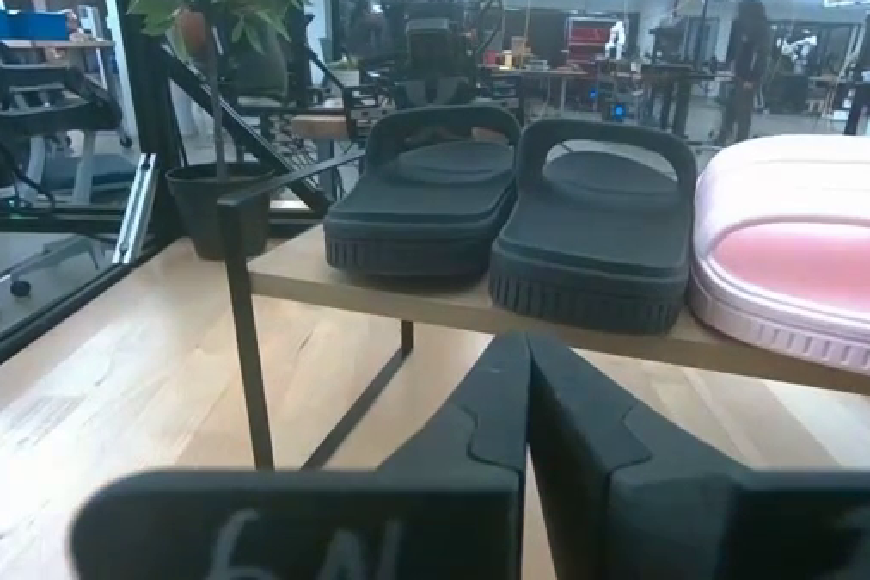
> Looking at the image, how far left or right of the fingertips is the black slide at <590, 260>? Give it in mm.
right 29 millimetres
> Operator check: the pink slide at <862, 243> left or right of TCP?
right
> Please estimate how far the black slide at <590, 260> lies ahead of the gripper tips along its pointing axis. Give it in mm.
92 millimetres
